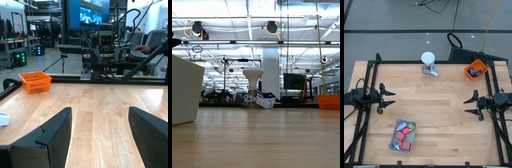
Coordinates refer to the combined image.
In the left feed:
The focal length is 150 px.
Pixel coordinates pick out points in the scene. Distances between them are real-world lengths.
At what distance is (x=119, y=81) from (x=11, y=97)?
1.640 ft

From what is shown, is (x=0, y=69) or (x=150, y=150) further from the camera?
(x=0, y=69)

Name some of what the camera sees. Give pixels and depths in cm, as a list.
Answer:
- bin [35, 81]: 62.9 cm

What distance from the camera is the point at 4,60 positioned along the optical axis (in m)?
4.61

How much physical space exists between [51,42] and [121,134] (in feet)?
17.49

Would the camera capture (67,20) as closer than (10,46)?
Yes

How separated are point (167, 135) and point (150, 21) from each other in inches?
210.49

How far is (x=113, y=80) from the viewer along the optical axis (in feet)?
2.52

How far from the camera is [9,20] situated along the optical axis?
4665 mm

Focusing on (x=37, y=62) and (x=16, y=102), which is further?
(x=37, y=62)

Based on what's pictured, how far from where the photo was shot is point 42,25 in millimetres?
5135

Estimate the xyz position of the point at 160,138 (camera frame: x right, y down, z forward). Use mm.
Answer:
(35, 25, 67)

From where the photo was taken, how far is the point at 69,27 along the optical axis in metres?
1.15

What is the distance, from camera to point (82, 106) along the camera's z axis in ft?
1.76

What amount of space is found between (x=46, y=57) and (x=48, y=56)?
101 mm

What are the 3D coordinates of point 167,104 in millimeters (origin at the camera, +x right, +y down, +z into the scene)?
(305, 76, 546)

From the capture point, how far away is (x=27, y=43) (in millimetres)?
5108

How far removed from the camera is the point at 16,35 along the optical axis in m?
4.73
